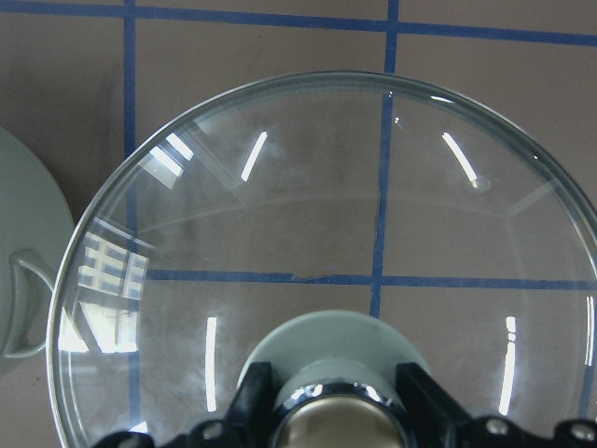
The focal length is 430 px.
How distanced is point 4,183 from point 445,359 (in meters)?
0.397

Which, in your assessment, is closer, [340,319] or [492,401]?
[340,319]

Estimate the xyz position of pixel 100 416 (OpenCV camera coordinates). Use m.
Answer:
(-0.087, 0.084, 0.184)

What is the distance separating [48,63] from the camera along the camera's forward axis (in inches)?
15.04

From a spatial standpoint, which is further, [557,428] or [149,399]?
[149,399]

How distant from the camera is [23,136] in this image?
0.390 m

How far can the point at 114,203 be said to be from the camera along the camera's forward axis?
18.4 cm

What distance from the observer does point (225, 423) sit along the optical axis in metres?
0.112

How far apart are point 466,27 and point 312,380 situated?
0.377 m

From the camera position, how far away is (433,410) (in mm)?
119

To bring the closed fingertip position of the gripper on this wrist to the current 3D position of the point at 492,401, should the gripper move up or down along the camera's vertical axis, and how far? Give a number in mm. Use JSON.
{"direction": "down", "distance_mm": 92}

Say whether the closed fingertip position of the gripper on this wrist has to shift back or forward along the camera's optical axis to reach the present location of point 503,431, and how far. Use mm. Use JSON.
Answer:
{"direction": "back", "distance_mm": 51}

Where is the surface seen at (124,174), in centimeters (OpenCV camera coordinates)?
(-7.5, -2.0, 18.1)

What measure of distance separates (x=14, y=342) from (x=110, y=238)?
0.181 metres

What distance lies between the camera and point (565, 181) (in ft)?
0.585

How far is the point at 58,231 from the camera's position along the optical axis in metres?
0.355

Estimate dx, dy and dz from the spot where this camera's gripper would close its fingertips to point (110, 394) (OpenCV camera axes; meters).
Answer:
(-0.097, 0.017, 0.032)

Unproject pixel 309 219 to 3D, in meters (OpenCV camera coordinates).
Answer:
(0.004, -0.001, 0.367)

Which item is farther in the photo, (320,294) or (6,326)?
(320,294)

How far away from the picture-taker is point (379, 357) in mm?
143

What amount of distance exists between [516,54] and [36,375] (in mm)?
555

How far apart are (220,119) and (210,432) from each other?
127 millimetres

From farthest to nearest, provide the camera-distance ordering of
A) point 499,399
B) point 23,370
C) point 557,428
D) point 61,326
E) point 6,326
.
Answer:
1. point 23,370
2. point 499,399
3. point 6,326
4. point 61,326
5. point 557,428

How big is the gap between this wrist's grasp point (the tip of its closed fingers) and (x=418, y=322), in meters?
0.285

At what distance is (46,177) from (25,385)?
0.217m

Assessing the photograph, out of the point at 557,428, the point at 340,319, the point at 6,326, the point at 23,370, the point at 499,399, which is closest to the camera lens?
the point at 557,428

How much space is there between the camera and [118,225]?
0.629 ft
